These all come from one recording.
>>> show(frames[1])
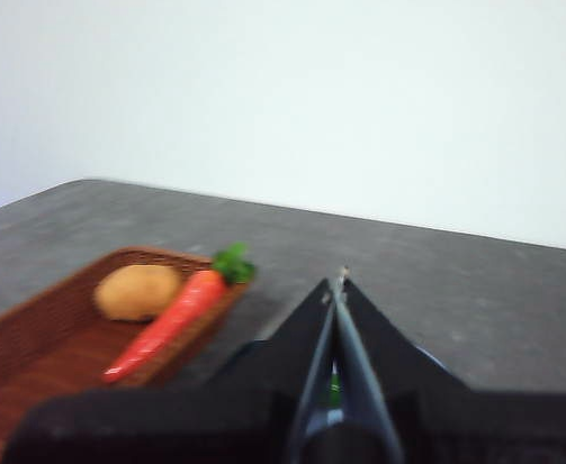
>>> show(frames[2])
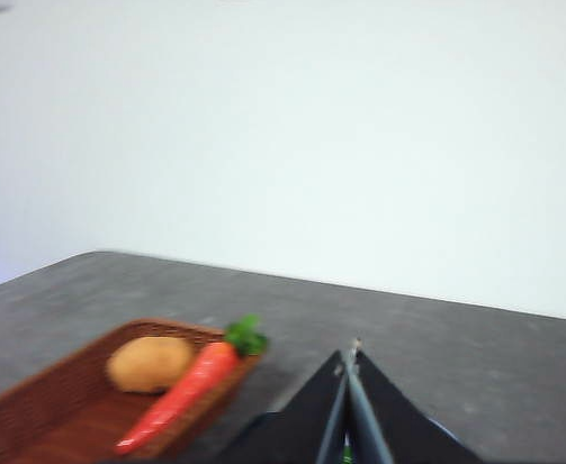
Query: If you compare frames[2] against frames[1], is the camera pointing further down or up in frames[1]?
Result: down
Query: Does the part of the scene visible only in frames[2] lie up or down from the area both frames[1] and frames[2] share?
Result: up
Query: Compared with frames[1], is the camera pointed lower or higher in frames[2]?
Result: higher
